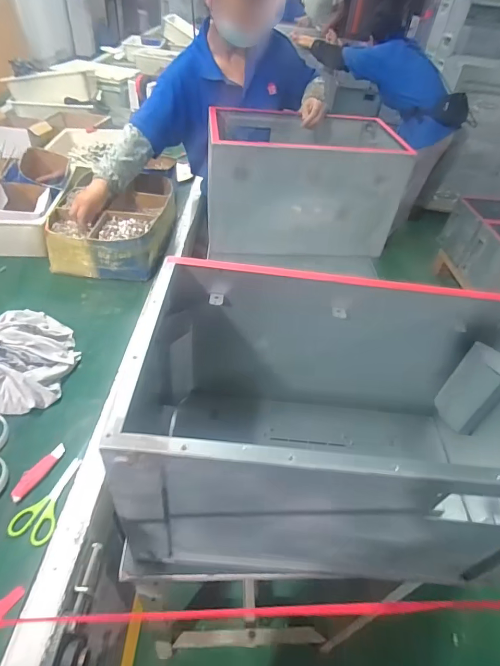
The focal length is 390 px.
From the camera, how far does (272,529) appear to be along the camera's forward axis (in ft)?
1.889

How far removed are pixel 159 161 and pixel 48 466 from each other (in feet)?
3.377

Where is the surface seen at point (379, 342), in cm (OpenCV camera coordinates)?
(28.4, 2.0, 84.7)

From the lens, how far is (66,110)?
1713 millimetres

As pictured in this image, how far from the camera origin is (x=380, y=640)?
113.6 centimetres

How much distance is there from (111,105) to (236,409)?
6.196ft

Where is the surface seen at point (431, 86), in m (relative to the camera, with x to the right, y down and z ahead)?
(0.947, -1.286, 2.016)

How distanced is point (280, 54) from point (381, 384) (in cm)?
103.2

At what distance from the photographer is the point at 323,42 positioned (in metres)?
2.327

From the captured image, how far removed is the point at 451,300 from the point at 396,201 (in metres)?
0.475

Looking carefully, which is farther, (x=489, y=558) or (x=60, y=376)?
(x=60, y=376)

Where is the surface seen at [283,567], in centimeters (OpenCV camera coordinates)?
(4.9, 34.9, 57.5)

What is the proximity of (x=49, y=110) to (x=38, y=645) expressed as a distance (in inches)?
76.45

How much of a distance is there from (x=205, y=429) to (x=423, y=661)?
1003 mm

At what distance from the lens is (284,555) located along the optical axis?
577mm

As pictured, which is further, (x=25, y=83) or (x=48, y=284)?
(x=25, y=83)

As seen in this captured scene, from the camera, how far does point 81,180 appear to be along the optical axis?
115.2cm

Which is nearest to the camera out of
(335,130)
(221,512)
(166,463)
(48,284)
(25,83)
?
(166,463)

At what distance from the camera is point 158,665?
1030 millimetres

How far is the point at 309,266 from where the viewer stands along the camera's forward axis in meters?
1.150

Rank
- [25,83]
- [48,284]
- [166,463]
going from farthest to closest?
[25,83], [48,284], [166,463]

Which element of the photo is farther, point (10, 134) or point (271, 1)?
point (10, 134)

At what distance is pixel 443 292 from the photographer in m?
0.714
